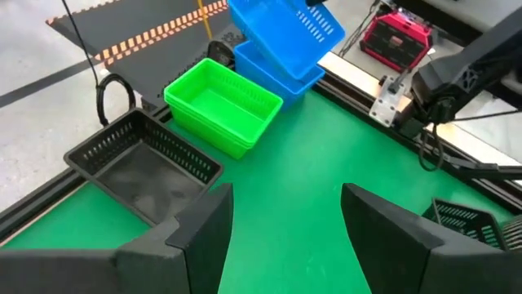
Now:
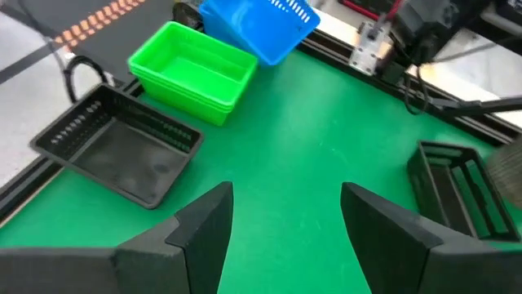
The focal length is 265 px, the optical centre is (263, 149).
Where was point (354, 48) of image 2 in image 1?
[375, 99]
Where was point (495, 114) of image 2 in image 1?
[515, 181]
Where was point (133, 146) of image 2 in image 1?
[154, 169]
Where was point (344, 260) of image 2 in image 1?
out of view
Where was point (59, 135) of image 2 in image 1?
[91, 151]
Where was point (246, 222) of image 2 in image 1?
[252, 259]
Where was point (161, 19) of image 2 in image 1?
[192, 48]
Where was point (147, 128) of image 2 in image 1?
[170, 154]
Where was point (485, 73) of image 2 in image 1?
[505, 133]
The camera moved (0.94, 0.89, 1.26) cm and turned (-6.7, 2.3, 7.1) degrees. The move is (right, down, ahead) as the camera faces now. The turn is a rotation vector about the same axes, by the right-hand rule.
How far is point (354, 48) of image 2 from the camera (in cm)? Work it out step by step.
Match in image 1: (375, 99)
Lens distortion: small
Corrected for the turn = (375, 99) rotated by (6.7, -2.3, -7.1) degrees = (357, 54)
Disparity in y = 54 - 48 = 6 px, too small to triangulate
Estimated depth: about 57.0 cm
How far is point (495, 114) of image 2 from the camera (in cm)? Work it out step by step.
Match in image 1: (515, 181)
Lens distortion: small
Corrected for the turn = (515, 181) rotated by (6.7, -2.3, -7.1) degrees = (495, 120)
Disparity in y = 120 - 114 = 6 px, too small to triangulate
Estimated depth: about 56.4 cm
